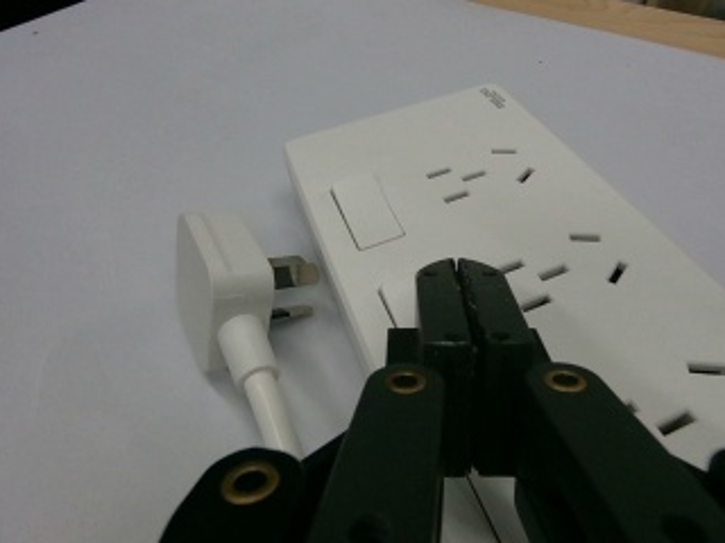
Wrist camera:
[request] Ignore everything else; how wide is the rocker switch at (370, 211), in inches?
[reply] approximately 0.5 inches
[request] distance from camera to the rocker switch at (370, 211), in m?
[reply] approximately 0.143 metres
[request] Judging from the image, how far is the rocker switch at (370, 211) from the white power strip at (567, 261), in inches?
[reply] approximately 2.2 inches
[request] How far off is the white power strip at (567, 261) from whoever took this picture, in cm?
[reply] approximately 12.6 centimetres
